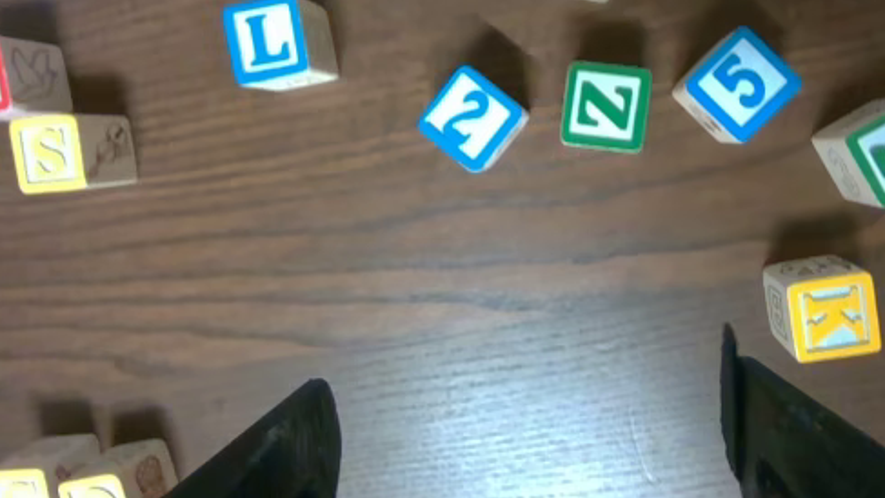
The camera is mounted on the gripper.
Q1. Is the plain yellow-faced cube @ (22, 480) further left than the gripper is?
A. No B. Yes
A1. B

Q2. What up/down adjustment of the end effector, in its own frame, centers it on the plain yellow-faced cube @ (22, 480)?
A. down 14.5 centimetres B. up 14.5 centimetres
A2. A

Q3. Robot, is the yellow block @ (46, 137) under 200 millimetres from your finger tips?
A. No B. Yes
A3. A

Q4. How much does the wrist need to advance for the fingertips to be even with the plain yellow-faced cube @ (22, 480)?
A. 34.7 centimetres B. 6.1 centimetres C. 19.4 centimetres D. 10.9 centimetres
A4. D

